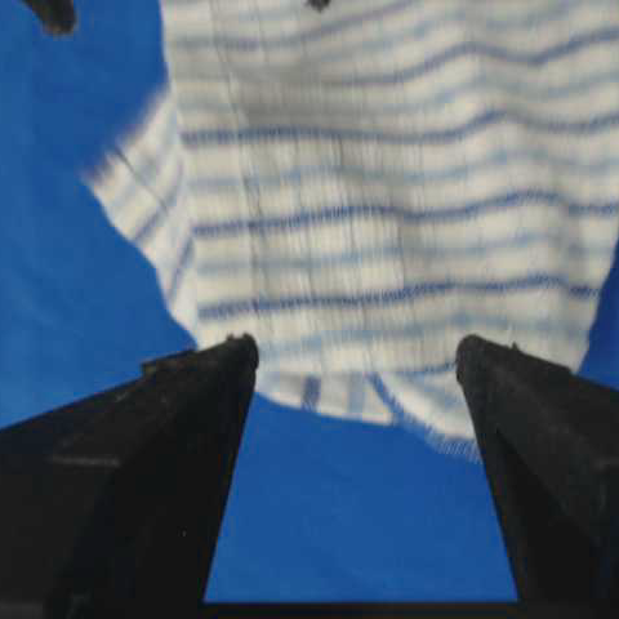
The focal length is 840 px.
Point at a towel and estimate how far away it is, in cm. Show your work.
Location: (355, 183)
Opposite edges: (140, 119), (614, 247)
Span in the image = √((614 - 140)² + (247 - 119)²) = 491 px
Actual span ≈ 16.0 cm
Depth = focal length · actual span / span in the image = 840 · 16.0 / 491 = 27.4 cm
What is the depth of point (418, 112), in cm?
26.0
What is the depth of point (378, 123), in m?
0.26
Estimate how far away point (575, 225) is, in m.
0.26
